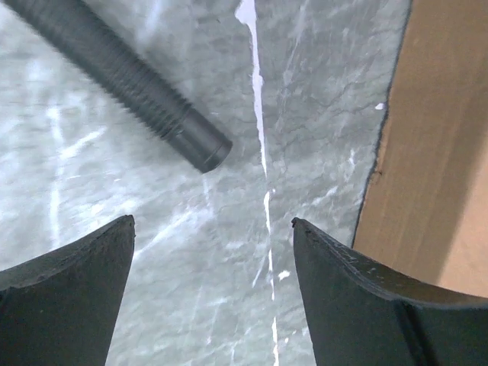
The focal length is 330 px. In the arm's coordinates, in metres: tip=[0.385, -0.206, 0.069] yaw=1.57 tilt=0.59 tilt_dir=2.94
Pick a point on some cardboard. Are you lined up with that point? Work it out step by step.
Cardboard: at (454, 224)
Spot straight below the gripper: (205, 189)
Error right in the picture ≈ 0.110 m
Error up in the picture ≈ 0.000 m
Picture right, in the arm's axes = (cos(yaw), sin(yaw)) = (cos(1.57), sin(1.57)) = (0.001, 1.000)
Picture up, in the arm's axes = (-sin(yaw), cos(yaw)) = (-1.000, 0.001)
Move = error right · picture right + error up · picture up = 0.110 · (0.001, 1.000) + 0.000 · (-1.000, 0.001) = (0.000, 0.110) m
Goal = tip + move = (0.385, -0.206) + (0.000, 0.110) = (0.385, -0.096) m
Length of the move = √(0.000² + 0.110²) = 0.110 m
Lined up (within 0.02 m)? 0.110 ≥ 0.02, so no
